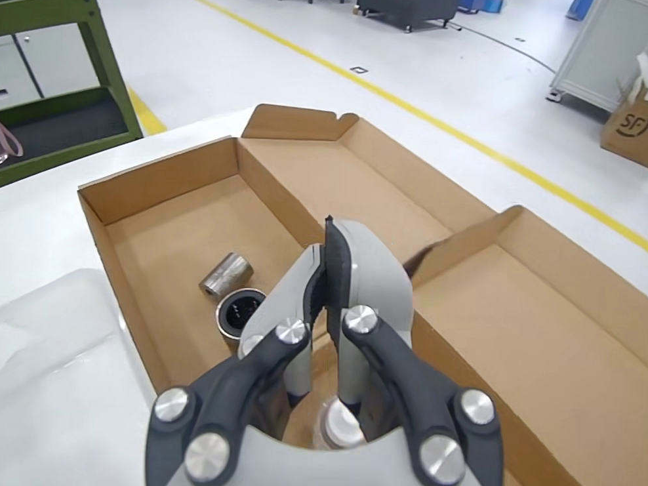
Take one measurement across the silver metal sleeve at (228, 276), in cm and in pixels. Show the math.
Real size ≈ 5.7 cm
Opposite edges: (209, 296), (246, 259)
Size in pixels = sqrt((246 - 209)^2 + (296 - 259)^2) = 52 px
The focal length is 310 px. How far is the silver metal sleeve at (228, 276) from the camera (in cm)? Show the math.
Distance = focal length * real size / size in pixels = 310 * 5.7 / 52 = 34.0 cm
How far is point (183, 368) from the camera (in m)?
0.310
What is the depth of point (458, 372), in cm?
28.2
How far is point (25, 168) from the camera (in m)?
0.707
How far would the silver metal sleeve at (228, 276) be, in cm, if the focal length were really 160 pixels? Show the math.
Distance = focal length * real size / size in pixels = 160 * 5.7 / 52 = 17.5 cm
